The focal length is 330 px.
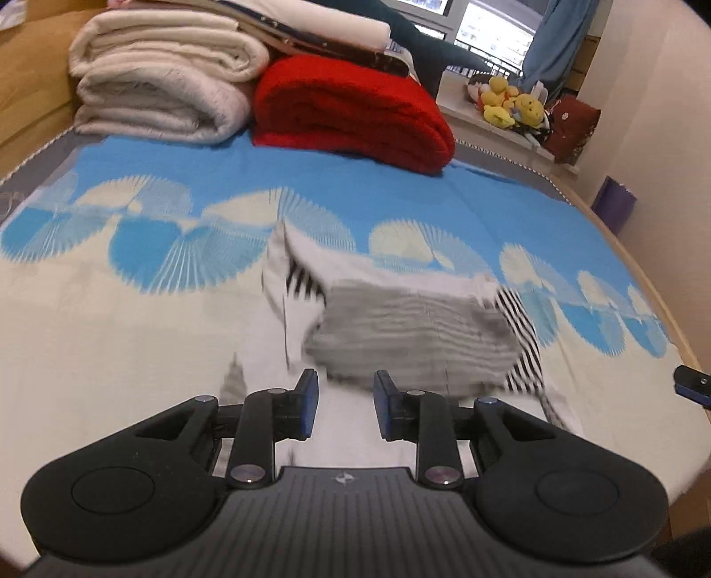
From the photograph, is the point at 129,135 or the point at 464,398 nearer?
the point at 464,398

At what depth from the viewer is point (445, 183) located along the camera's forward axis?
0.885m

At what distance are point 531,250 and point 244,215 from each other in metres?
0.688

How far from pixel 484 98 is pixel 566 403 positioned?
1432 mm

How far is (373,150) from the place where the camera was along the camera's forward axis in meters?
0.830

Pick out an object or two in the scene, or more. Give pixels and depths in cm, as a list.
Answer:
- striped garment (413, 337): 38.5 cm
- bed (133, 337): 33.7 cm

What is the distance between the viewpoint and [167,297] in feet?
1.283

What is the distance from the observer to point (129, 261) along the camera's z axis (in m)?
0.410

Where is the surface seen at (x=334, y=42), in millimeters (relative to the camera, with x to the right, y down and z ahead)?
(-40, -669, 668)

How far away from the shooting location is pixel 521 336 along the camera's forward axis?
0.488 m

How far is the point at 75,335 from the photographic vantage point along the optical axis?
0.308 metres

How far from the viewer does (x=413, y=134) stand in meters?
0.781

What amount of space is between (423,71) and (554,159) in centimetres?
90.9

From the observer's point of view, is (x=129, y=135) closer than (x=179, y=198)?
No

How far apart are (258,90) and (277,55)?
0.141 m

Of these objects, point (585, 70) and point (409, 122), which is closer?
point (409, 122)

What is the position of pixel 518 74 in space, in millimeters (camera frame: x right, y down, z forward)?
(1074, -1423, 1528)

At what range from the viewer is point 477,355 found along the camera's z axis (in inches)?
15.45
